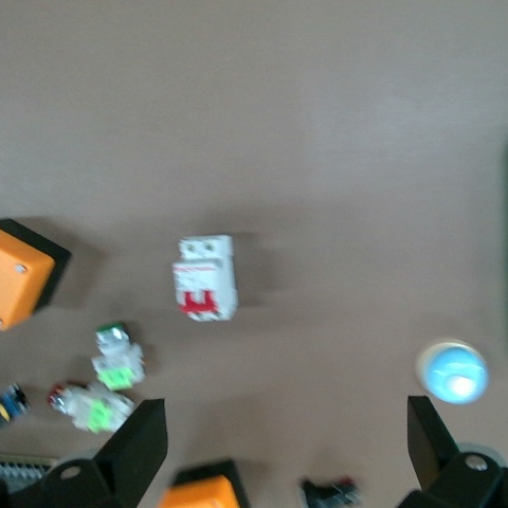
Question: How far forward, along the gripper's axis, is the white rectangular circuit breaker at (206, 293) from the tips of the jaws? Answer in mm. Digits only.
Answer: 203

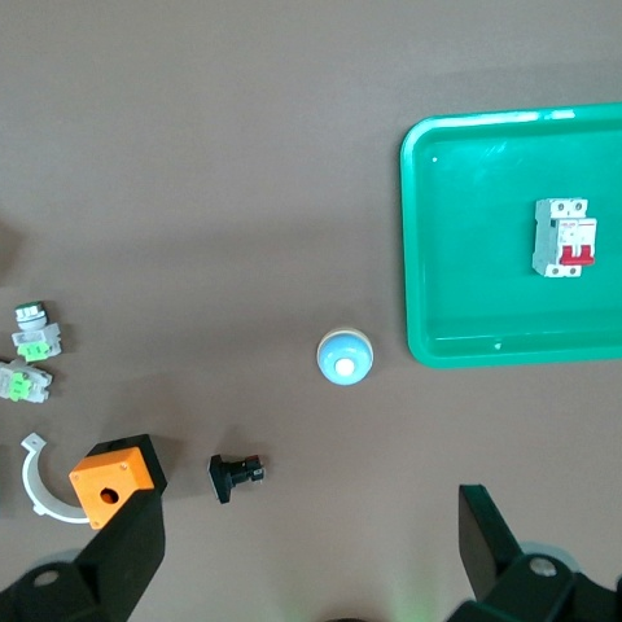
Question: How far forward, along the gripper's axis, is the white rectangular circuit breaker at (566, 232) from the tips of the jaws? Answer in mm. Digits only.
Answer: 324

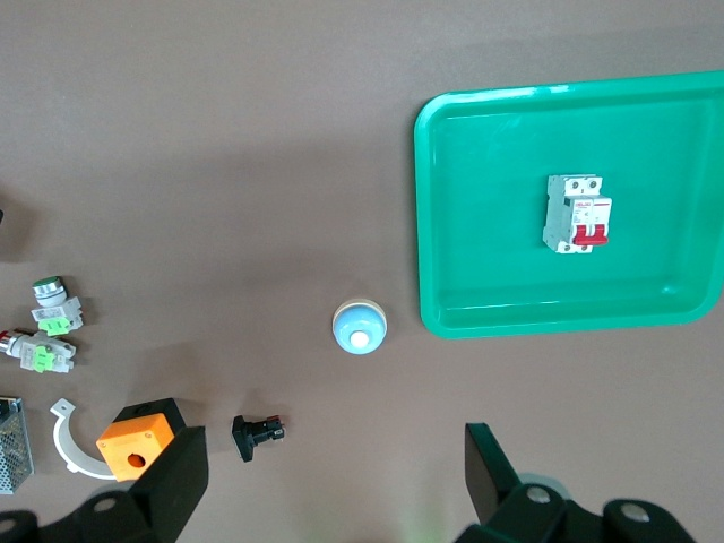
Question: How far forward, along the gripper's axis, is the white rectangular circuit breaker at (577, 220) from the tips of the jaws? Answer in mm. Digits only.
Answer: 262

